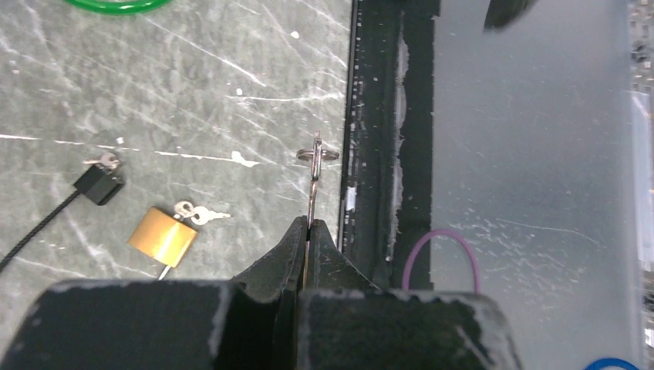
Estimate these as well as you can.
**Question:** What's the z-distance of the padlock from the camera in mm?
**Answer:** ~348 mm

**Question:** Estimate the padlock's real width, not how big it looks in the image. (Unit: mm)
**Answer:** ~56 mm

